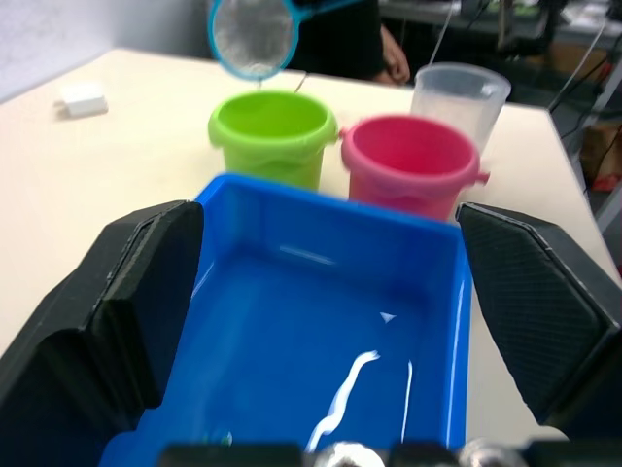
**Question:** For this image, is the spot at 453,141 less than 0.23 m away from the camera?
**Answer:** no

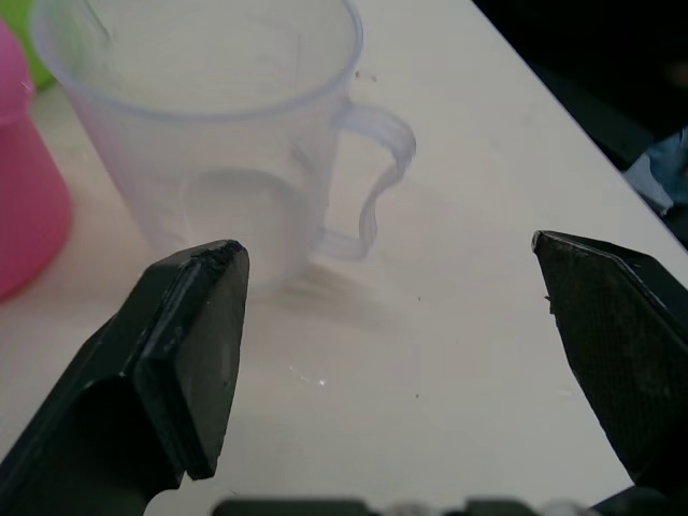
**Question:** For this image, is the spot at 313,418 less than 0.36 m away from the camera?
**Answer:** yes

